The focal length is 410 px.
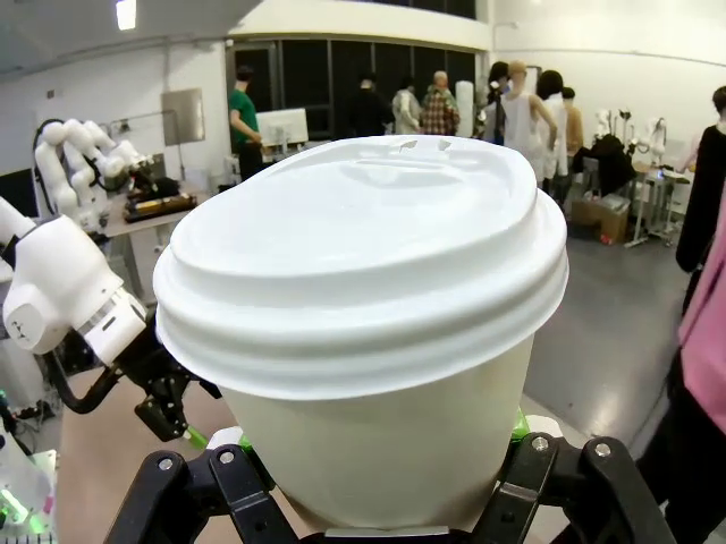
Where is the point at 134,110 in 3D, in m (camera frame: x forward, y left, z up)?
(4.865, 3.244, 2.424)

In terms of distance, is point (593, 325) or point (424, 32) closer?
point (593, 325)

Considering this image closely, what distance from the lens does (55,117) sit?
4.286m

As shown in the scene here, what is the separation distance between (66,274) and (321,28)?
6372 mm

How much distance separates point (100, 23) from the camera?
131.18 inches

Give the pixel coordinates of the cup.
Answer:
(374, 455)

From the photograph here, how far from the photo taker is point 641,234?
401.7cm

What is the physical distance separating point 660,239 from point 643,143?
3.806ft

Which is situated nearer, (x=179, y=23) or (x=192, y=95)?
(x=179, y=23)

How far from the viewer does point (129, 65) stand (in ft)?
15.033

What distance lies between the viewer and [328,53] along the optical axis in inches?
227.21

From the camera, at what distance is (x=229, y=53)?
5.191 m

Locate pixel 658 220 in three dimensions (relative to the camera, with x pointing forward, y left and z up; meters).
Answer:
(4.031, -3.544, 0.735)

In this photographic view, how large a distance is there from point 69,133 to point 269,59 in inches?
185.72

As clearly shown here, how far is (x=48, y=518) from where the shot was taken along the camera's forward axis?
527 millimetres

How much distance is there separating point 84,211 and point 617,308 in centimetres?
381.4

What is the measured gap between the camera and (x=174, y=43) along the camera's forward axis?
188.09 inches

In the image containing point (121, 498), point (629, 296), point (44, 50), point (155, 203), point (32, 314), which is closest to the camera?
point (32, 314)

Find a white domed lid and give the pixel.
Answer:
[363,255]
